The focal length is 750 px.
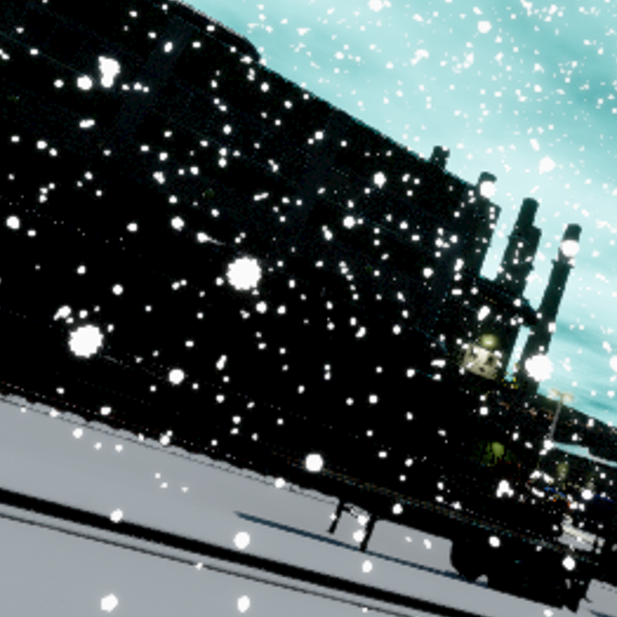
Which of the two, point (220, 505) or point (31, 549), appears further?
point (220, 505)

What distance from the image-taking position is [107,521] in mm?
13262

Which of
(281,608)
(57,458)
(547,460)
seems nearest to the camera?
(281,608)

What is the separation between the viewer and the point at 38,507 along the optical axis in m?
12.9

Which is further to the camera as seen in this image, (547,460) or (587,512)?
(547,460)

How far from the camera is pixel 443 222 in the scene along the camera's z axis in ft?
122

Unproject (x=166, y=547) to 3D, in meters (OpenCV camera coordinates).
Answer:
(-1.99, 3.53, 13.44)

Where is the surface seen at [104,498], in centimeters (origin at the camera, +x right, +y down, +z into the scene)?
(-316, 295, 1448)

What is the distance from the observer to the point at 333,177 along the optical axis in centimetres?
3517

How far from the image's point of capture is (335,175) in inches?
1386

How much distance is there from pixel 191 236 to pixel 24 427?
498 inches

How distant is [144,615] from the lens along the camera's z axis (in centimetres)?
1032

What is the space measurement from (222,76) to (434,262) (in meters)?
13.3

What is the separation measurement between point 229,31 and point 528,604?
26.1 meters

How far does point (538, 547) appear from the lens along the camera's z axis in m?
20.8

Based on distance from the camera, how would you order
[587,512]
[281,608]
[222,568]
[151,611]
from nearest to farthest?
[151,611]
[281,608]
[222,568]
[587,512]

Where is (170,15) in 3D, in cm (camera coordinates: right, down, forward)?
(-564, -1261, 3207)

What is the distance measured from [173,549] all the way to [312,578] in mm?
2551

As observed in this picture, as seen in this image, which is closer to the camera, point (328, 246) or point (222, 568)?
point (222, 568)

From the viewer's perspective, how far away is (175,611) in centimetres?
1086

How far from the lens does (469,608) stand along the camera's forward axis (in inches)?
619

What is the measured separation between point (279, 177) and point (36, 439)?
17.2 metres

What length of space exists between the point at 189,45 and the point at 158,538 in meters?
24.3
